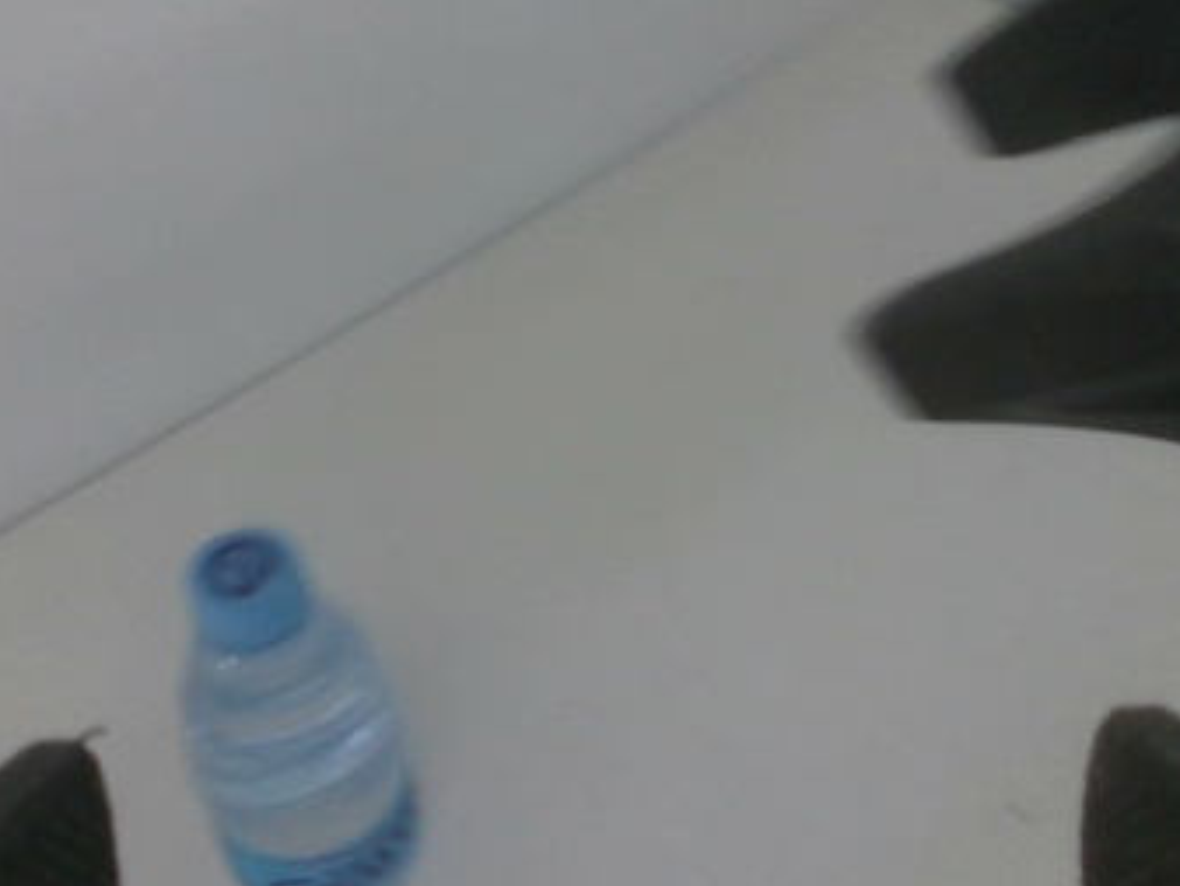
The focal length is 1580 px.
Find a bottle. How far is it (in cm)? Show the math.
Position in the image: (292, 744)
Endpoints: (187, 737), (394, 701)
Apparent size = sqrt((394 - 187)**2 + (737 - 701)**2) = 210 px
Physical size ~ 6.2 cm
Depth = focal length * physical size / apparent size = 1580 * 6.2 / 210 = 46.6 cm
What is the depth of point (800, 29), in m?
0.83
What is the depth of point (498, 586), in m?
0.62
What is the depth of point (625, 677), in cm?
59.3
